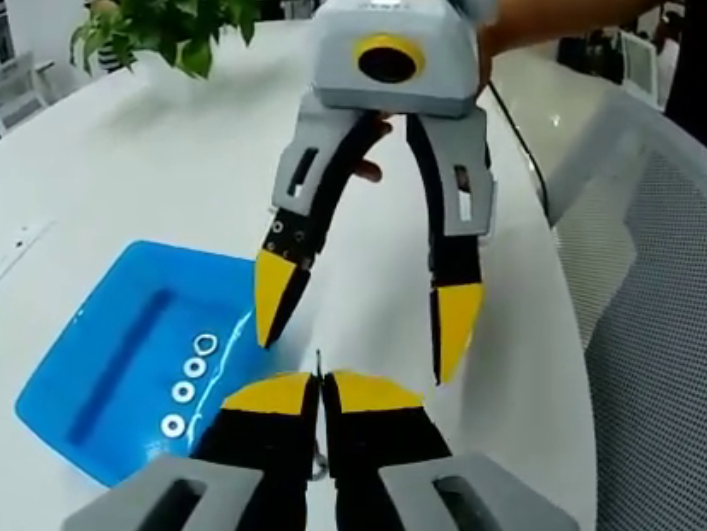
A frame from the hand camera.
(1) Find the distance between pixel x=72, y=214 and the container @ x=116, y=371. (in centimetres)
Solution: 26.3 centimetres
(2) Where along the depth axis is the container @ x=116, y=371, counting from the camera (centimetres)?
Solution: 21.6 centimetres
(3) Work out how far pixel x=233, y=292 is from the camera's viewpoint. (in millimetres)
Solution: 252 millimetres
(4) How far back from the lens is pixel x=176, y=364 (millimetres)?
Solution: 229 millimetres
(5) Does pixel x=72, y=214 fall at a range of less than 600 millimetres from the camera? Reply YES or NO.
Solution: YES
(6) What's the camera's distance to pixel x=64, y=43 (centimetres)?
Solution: 170.2 centimetres
